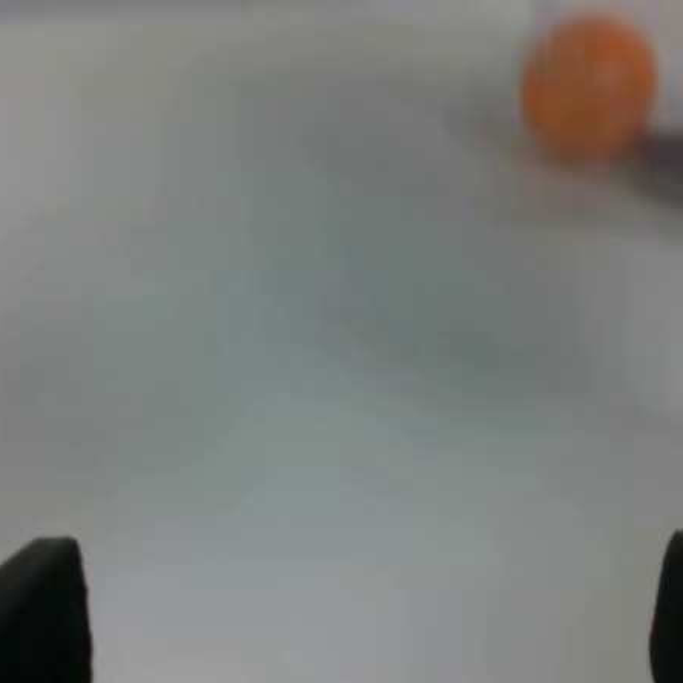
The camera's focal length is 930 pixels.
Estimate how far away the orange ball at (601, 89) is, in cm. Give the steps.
Actual span ≈ 7.6 cm
Opposite edges: (522, 89), (656, 89)
Apparent span = 656 − 522 = 134 px
Distance = focal length × actual span ÷ apparent span = 930 × 7.6 ÷ 134 = 52.7 cm
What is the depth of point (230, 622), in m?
0.40
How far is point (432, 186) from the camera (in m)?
0.54
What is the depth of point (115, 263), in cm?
51.4
